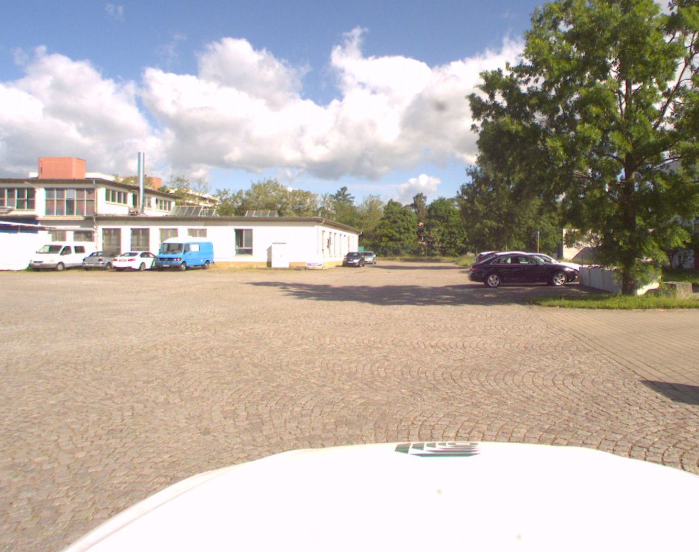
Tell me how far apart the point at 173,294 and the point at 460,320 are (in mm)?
12288

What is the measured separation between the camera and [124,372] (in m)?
7.14

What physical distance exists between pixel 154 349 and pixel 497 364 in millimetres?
5285

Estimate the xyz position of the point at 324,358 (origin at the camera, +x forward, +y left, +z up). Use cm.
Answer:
(742, 28, -115)

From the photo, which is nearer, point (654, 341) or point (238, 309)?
point (654, 341)

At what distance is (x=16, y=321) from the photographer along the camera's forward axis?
40.9ft

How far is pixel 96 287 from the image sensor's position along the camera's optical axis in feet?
74.3

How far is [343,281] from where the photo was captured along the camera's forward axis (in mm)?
28991

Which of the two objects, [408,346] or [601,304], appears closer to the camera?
[408,346]

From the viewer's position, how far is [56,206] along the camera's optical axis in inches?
1859

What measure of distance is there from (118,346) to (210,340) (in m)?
1.38

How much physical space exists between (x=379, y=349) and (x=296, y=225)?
1417 inches

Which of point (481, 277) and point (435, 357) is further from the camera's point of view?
point (481, 277)

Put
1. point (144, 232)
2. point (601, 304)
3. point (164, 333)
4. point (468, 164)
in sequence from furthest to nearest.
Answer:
point (144, 232) → point (468, 164) → point (601, 304) → point (164, 333)

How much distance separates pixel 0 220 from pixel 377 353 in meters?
50.3

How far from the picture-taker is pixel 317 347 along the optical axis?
27.1 ft

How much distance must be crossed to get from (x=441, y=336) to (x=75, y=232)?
45.6m

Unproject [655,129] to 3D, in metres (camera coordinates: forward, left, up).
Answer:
(13.15, -8.78, 4.14)

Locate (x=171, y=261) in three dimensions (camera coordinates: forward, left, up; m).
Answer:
(38.03, 12.02, 1.08)

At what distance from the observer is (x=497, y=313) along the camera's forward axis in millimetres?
12170

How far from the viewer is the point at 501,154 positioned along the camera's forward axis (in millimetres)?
13737

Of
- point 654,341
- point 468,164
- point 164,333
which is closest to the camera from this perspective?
point 654,341

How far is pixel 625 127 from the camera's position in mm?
11325
